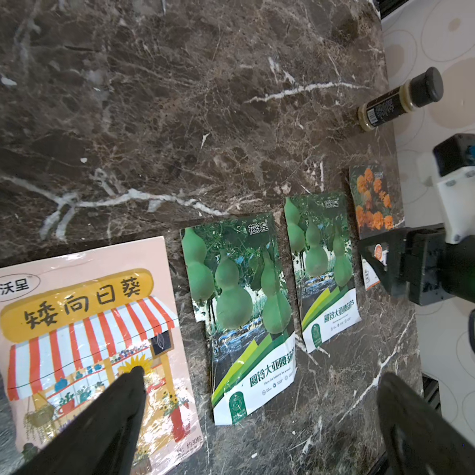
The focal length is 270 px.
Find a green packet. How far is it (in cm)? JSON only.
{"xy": [238, 285], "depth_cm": 25.7}
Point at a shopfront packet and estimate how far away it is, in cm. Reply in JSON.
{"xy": [79, 314], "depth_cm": 17.9}
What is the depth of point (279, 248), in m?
0.303
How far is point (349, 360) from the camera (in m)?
0.370
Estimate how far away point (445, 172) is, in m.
0.249
